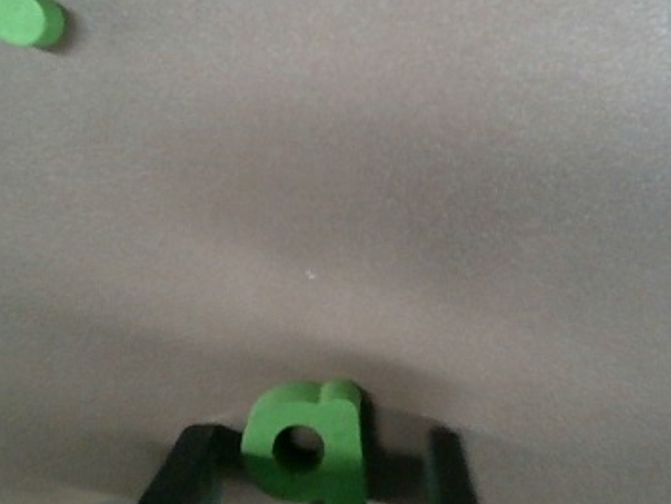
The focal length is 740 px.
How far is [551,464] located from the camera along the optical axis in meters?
0.158

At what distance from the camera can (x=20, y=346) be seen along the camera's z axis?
15.1 centimetres

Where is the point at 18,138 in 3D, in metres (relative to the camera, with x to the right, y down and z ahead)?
(-0.059, -0.021, 0.138)

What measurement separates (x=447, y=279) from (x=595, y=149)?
3.8 centimetres

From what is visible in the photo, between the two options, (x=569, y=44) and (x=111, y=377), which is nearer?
(x=569, y=44)

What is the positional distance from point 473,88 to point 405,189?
23mm

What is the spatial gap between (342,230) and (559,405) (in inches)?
2.32

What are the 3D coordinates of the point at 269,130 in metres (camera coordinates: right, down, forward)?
(-0.012, -0.023, 0.137)

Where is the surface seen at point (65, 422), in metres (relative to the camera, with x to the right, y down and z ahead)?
(-0.055, 0.035, 0.156)

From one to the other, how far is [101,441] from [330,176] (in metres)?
0.074

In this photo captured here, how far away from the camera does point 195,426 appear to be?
6.22 inches

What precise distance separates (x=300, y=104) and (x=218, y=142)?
0.055 ft

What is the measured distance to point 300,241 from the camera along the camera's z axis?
0.470 feet

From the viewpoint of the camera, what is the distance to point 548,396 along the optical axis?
0.501 feet

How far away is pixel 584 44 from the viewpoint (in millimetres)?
131

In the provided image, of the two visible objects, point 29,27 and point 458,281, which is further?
point 458,281

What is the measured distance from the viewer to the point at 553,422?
0.507ft

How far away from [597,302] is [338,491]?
65mm

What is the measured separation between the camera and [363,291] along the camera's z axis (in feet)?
0.480

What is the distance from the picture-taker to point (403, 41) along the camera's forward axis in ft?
0.430

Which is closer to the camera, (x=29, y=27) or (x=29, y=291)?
(x=29, y=27)
